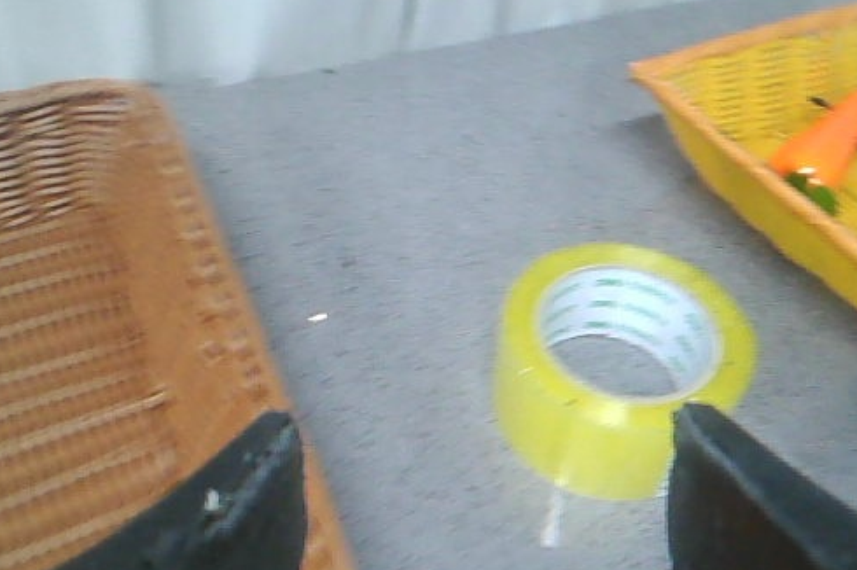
I need to move sideways to line up with the brown basket located at (x=97, y=361), and the move is 6.5 inches left.
I need to move sideways to line up with the tape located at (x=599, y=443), and the move is 1.9 inches right.
The estimated depth of the tape from the camera is 13.6 inches.
Only counting the approach direction, the brown basket located at (x=97, y=361) is forward of the fingertip plane by 9.5 inches.
